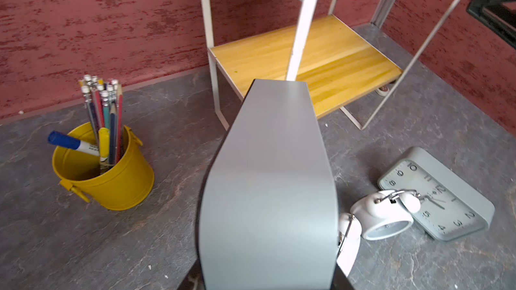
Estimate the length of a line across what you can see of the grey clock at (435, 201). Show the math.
Actual span ~ 10.8 cm
Edges: (418, 223), (456, 175)
Span in the image = sqrt((456 - 418)**2 + (223 - 175)**2) = 61 px
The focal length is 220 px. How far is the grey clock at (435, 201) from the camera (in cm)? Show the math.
Distance from the camera = focal length * actual span / span in the image = 220 * 10.8 / 61 = 39.0 cm
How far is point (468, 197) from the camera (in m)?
0.337
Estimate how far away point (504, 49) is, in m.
0.588
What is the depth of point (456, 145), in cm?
53.2
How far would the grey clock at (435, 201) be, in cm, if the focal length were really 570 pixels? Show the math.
Distance from the camera = focal length * actual span / span in the image = 570 * 10.8 / 61 = 100.9 cm
